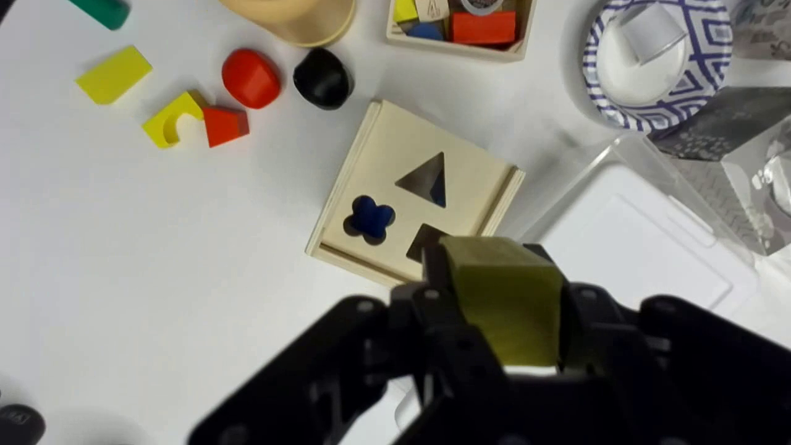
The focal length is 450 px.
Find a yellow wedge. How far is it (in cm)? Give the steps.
Position in the image: (114, 74)
Edge pixels: (88, 96), (141, 53)
Size in pixels = sqrt((141 - 88)^2 + (96 - 53)^2) = 68 px
True size ≈ 6.7 cm
Depth = focal length * true size / size in pixels = 450 * 6.7 / 68 = 44.3 cm
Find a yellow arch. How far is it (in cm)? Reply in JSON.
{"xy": [173, 118], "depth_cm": 46.1}
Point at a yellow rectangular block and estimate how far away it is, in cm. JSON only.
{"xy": [512, 309], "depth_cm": 13.3}
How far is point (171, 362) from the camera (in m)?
0.56
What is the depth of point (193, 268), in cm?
52.9
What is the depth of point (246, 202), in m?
0.51
